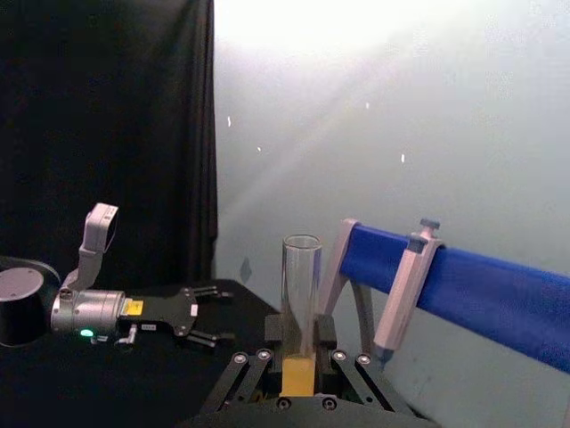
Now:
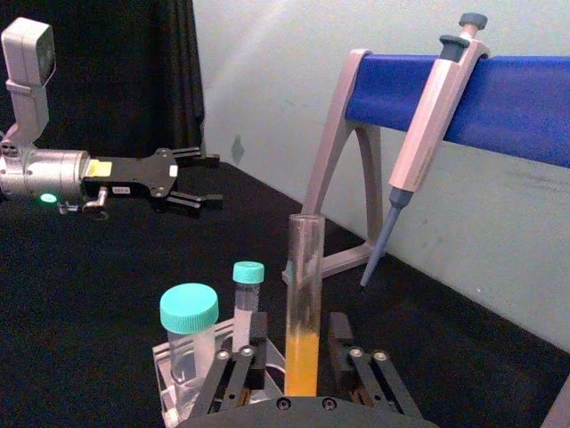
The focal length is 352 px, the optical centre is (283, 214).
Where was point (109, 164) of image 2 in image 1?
[140, 303]
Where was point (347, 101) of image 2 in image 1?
[342, 260]
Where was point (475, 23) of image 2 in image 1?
[431, 226]
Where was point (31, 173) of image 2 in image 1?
[78, 312]
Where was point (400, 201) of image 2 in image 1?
[384, 357]
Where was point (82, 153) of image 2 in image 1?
[120, 294]
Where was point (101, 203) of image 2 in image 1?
[132, 340]
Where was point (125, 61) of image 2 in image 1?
[153, 190]
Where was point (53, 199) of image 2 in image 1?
[90, 333]
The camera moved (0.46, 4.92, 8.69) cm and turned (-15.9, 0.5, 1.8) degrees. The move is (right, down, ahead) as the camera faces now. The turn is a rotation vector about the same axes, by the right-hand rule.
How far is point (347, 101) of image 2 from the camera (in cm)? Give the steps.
In image 1: (342, 260)
Lens distortion: small
Corrected for the turn = (342, 260) rotated by (15.9, -0.5, -1.8) degrees = (339, 160)
Shift in y = 160 − 101 = 59 px
Pixels from centre = 160 − 214 = -54 px
Depth = (focal length × move down − pixels from centre × move ahead) / shift = (352 × 4.92 − (-54) × 8.69) / 59 = (1731.84 − (-469.26)) / 59 = 2201.1 / 59 = 37.3 cm
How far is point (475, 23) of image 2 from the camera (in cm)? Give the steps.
In image 1: (431, 226)
Lens distortion: small
Corrected for the turn = (431, 226) rotated by (15.9, -0.5, -1.8) degrees = (431, 122)
Shift in y = 122 − 23 = 99 px
Pixels from centre = 122 − 214 = -92 px
Depth = (focal length × move down − pixels from centre × move ahead) / shift = (352 × 4.92 − (-92) × 8.69) / 99 = (1731.84 − (-799.48)) / 99 = 2531.32 / 99 = 25.6 cm
